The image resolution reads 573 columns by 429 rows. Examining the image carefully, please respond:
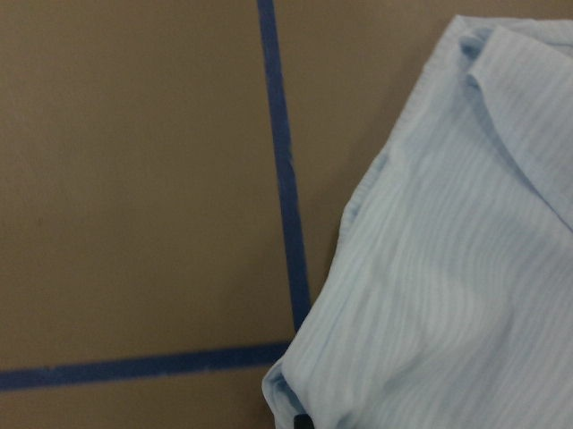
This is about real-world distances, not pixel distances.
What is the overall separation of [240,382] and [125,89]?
168 mm

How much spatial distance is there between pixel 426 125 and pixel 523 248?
77 millimetres

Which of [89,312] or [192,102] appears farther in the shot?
[192,102]

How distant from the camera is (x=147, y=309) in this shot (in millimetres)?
206

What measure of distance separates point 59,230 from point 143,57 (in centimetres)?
10.6

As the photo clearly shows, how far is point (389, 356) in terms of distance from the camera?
7.20 inches

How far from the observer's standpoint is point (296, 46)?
23.5cm

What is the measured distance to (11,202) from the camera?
22.1cm

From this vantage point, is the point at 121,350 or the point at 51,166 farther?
the point at 51,166

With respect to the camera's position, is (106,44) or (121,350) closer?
(121,350)

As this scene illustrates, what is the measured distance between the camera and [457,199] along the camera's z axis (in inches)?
8.24

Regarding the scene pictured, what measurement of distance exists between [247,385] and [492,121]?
0.181 metres

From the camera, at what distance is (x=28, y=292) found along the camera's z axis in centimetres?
21.1

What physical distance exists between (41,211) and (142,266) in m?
0.064

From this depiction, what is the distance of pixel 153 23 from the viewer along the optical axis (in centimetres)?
24.0

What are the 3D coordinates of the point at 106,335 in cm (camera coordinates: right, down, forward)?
(-8.8, 5.8, 20.4)

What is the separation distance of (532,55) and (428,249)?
0.377 ft

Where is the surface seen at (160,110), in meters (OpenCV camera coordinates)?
(-0.069, -0.058, 0.228)

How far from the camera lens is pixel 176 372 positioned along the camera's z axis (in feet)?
0.653

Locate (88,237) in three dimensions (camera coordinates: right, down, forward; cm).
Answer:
(-10.3, 1.1, 21.5)

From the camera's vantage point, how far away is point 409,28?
0.235 metres
